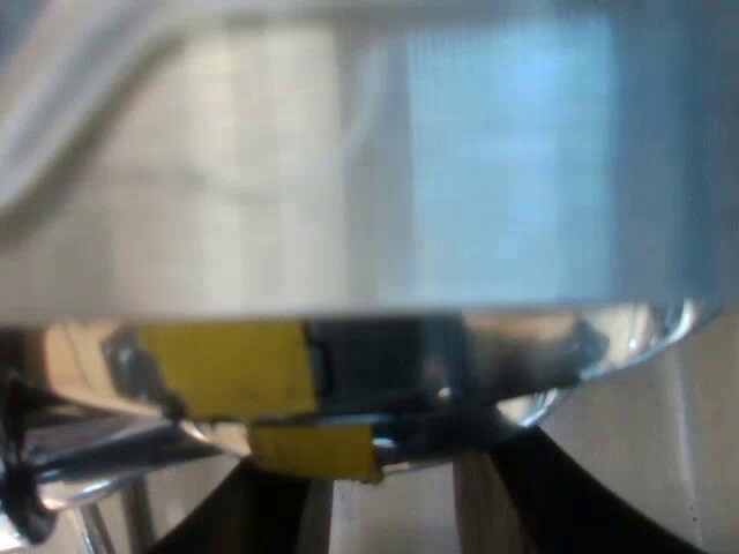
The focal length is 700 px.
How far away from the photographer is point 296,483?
81 millimetres
